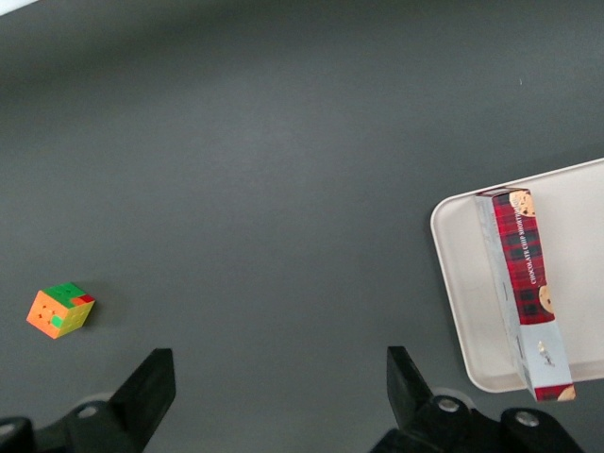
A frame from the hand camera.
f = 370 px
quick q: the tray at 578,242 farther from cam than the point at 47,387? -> nope
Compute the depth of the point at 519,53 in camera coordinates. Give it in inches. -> 17.2 inches
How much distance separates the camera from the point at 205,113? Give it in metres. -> 0.534 metres
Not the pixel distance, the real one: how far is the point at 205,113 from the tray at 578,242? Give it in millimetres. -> 518 millimetres
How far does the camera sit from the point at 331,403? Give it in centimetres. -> 52.3 centimetres
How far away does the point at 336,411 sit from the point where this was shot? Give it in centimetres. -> 52.3 centimetres
